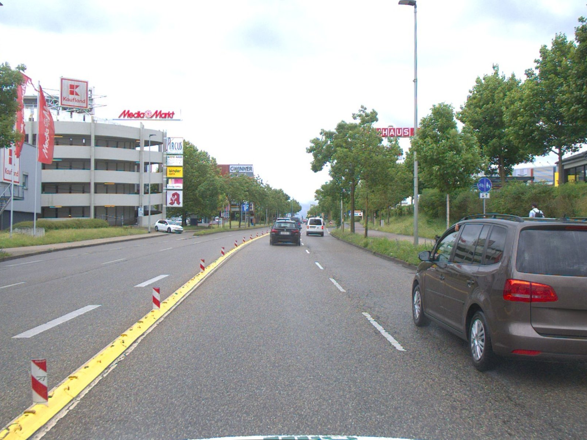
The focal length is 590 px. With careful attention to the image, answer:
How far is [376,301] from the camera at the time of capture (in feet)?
38.3

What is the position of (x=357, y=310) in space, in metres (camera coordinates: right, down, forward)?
(1.11, 1.51, 10.40)

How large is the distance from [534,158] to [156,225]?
44.2 m

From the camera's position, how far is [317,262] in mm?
21968

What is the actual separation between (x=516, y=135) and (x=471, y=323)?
119 feet

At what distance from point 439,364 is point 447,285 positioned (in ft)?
4.35

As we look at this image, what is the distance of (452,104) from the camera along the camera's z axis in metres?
20.5

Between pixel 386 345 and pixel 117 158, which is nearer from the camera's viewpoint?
pixel 386 345

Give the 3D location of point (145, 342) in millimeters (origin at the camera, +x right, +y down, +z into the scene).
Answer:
(-1847, 1459, 7374)

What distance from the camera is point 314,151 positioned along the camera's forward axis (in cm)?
4940

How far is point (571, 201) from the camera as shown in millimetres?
29891

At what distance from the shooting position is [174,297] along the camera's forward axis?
1098 centimetres

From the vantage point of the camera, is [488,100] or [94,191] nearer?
[488,100]

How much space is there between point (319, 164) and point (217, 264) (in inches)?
1186

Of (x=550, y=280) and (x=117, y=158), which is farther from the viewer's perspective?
(x=117, y=158)

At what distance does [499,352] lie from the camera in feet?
19.2

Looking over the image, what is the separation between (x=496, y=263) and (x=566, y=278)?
3.70ft

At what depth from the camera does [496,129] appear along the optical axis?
4839cm

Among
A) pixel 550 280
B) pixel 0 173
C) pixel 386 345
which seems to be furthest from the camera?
pixel 0 173

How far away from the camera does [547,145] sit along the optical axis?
3994 centimetres

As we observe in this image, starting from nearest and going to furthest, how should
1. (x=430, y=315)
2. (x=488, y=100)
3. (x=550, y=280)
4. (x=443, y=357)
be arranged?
(x=550, y=280) → (x=443, y=357) → (x=430, y=315) → (x=488, y=100)

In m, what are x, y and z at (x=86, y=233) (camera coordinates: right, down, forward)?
(-16.60, 0.99, 47.06)

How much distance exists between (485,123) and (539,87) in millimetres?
8851
